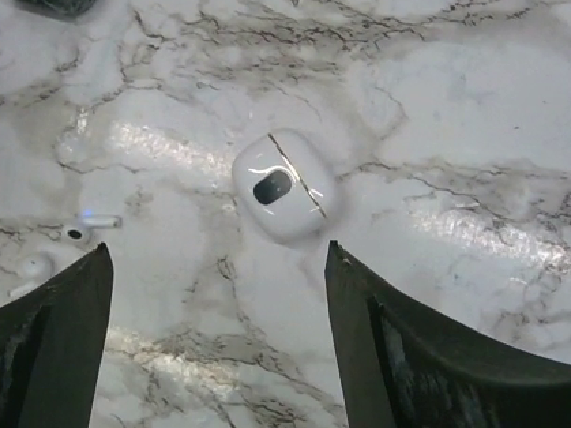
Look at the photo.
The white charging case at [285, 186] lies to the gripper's right.
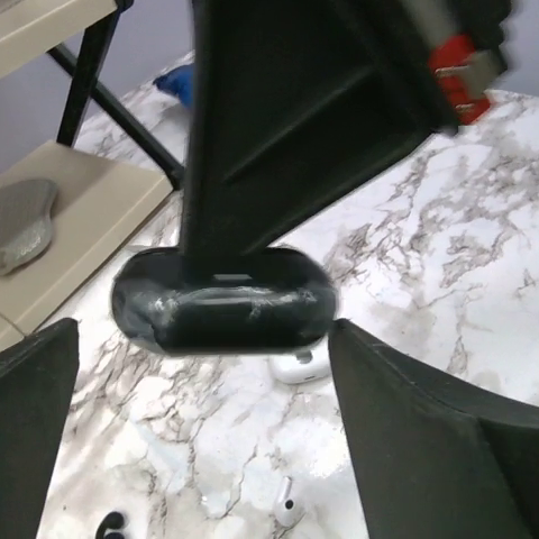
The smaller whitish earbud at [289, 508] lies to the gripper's right.
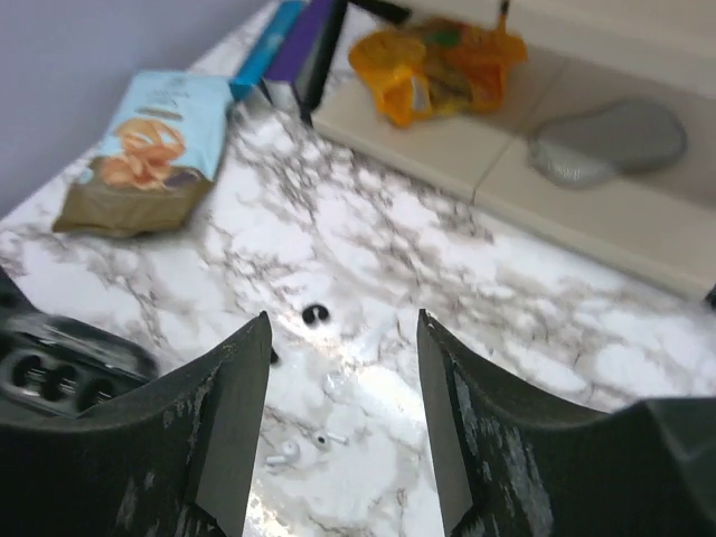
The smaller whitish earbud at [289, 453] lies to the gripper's left.
